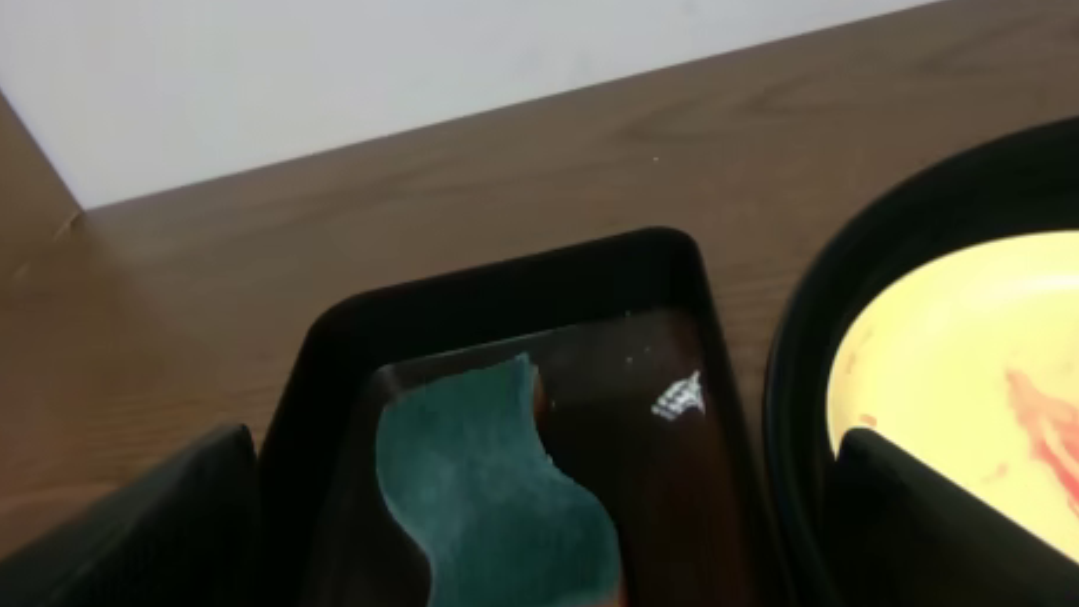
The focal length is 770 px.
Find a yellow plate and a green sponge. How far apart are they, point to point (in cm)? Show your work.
Yellow plate: at (1063, 361), depth: about 27.5 cm
Green sponge: at (508, 528), depth: about 25.7 cm
Difference across the image: about 20.7 cm
Depth difference = 27.5 - 25.7 = 1.8 cm
Straight-line distance = sqrt(difference across the image^2 + depth difference^2) = sqrt(20.7^2 + 1.8^2) = 20.8 cm
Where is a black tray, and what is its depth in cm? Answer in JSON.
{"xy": [1051, 179], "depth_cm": 35.4}
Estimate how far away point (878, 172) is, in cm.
40.5
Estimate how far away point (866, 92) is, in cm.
47.8
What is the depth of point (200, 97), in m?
0.614
